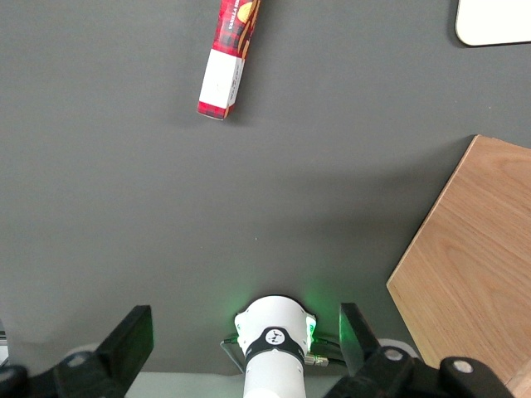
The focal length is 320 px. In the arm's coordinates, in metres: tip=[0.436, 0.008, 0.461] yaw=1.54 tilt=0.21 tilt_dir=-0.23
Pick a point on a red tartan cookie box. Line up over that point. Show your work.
Red tartan cookie box: at (236, 20)
Going straight down, the gripper lands at: (269, 140)
Gap right in the image ≈ -0.040 m
Gap up in the image ≈ 0.180 m
Image right, in the arm's axes = (cos(yaw), sin(yaw)) = (cos(1.54), sin(1.54)) = (0.031, 1.000)
Image up, in the arm's axes = (-sin(yaw), cos(yaw)) = (-1.000, 0.031)
Move = gap right × image right + gap up × image up = -0.040 × (0.031, 1.000) + 0.180 × (-1.000, 0.031) = (-0.181, -0.034) m
Goal = tip + move = (0.436, 0.008) + (-0.181, -0.034) = (0.255, -0.026) m
Length of the move = √((-0.181)² + (-0.034)²) = 0.184 m
Lined up already (within 0.02 m)? 0.184 ≥ 0.02, so no
